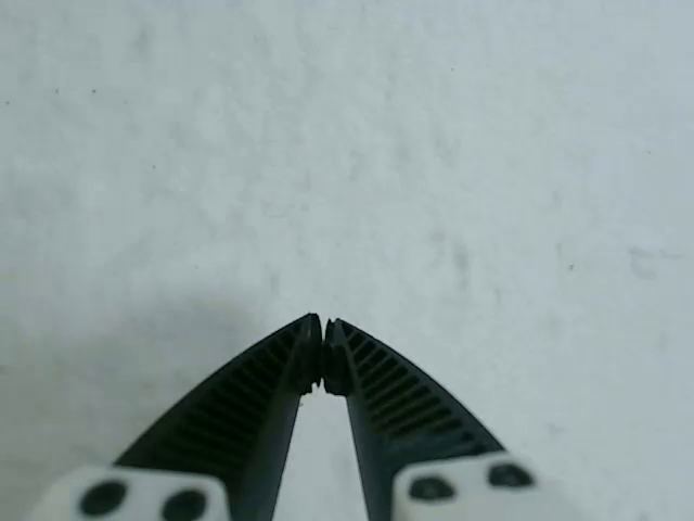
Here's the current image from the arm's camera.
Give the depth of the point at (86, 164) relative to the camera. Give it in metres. 0.160
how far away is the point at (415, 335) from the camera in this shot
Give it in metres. 0.183
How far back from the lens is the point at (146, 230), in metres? 0.161
